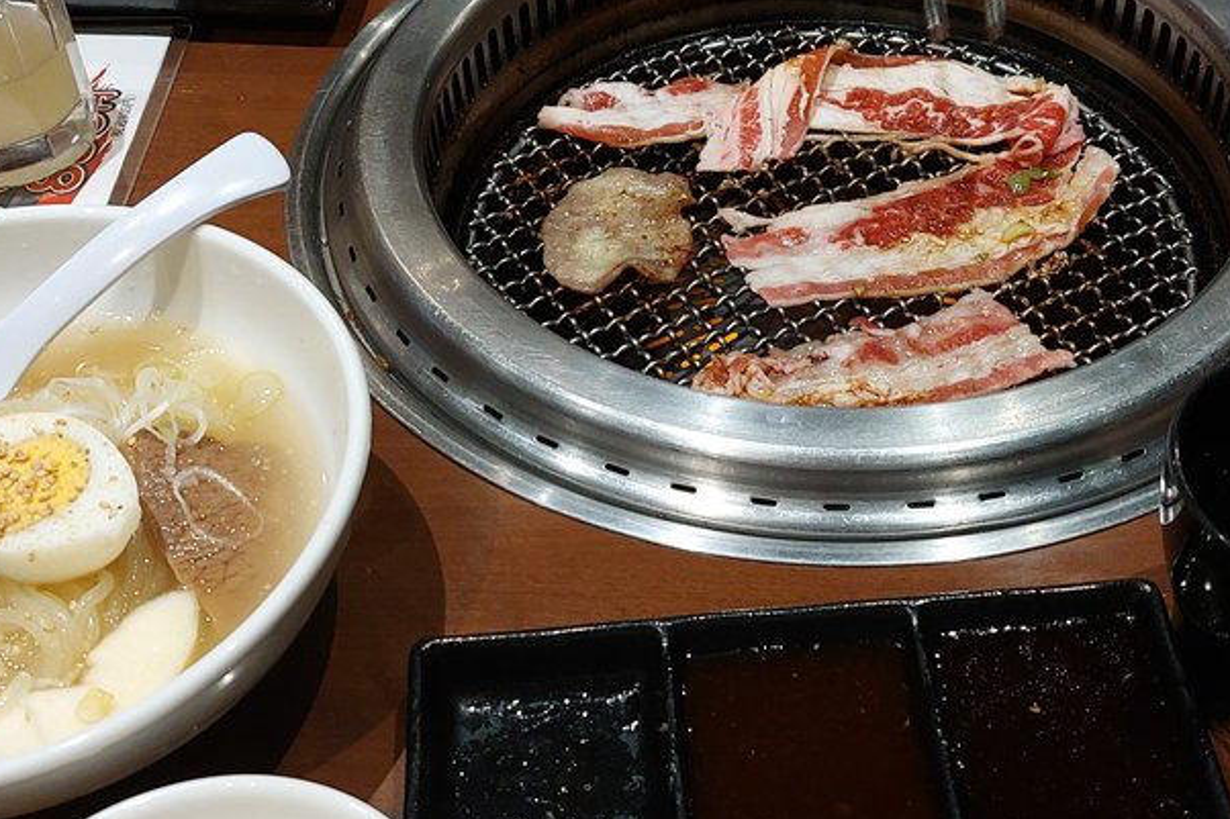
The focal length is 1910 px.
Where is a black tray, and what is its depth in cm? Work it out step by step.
Location: (822, 750)
Endpoints: (411, 764), (1204, 742)
Size in pixels = √((1204 - 411)² + (764 - 742)²) = 793 px
Physical size ≈ 18.3 cm
Distance from the camera = focal length · physical size / size in pixels = 1910 · 18.3 / 793 = 44.1 cm
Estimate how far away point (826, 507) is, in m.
0.504
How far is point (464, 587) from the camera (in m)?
0.493
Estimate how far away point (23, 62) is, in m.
0.574
